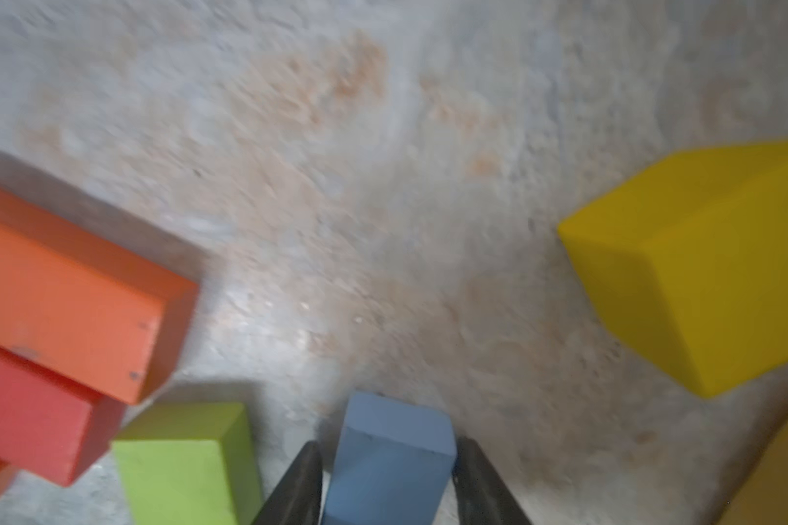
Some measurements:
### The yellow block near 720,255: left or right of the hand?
right

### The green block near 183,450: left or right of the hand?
left

